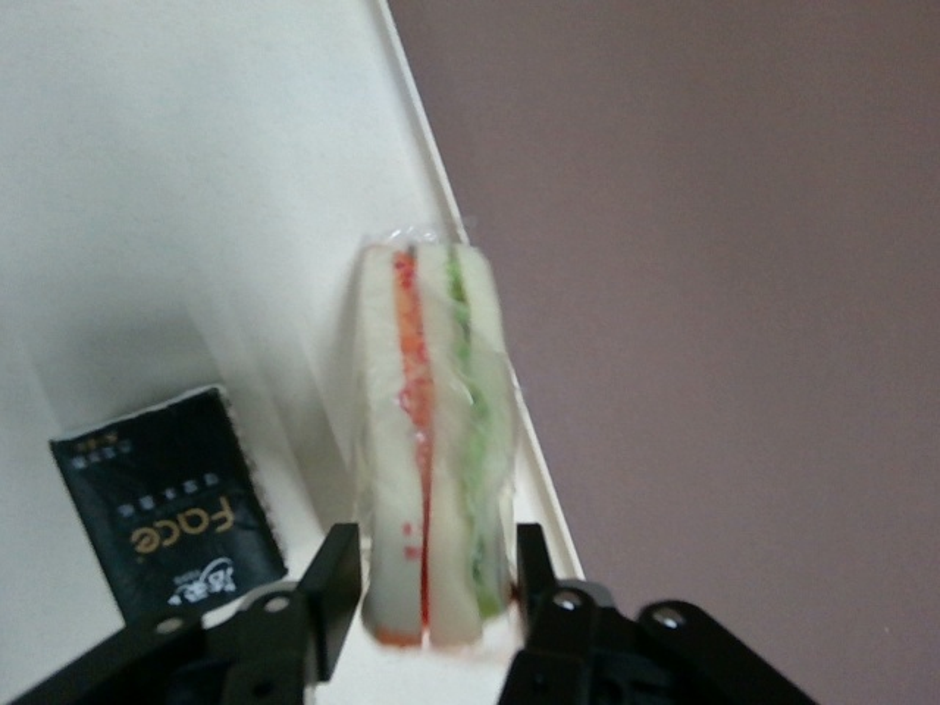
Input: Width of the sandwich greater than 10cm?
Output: No.
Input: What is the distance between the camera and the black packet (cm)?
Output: That's 19.1cm.
